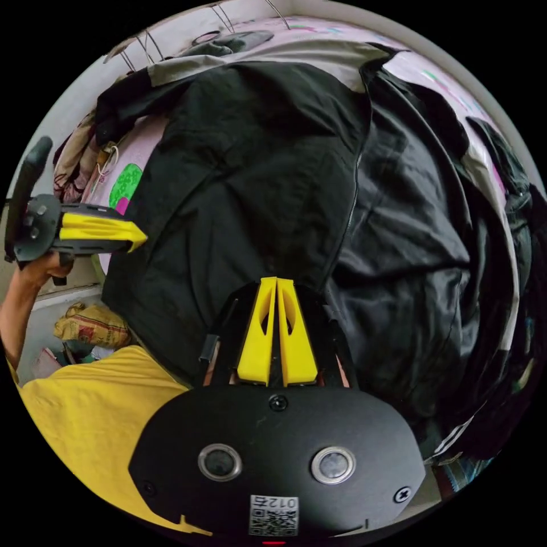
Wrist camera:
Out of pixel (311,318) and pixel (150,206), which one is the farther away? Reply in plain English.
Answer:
My answer is pixel (150,206).
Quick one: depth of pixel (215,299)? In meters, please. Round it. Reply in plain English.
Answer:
Its depth is about 0.19 m.
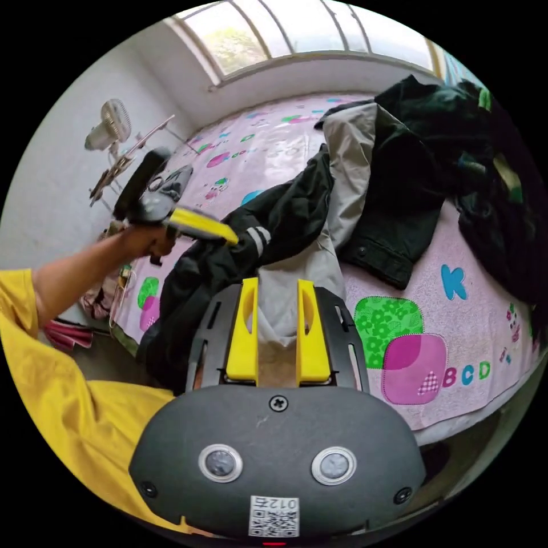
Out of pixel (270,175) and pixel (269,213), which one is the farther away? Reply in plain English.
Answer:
My answer is pixel (270,175).
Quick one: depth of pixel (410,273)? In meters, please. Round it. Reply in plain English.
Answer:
Its depth is about 0.24 m.
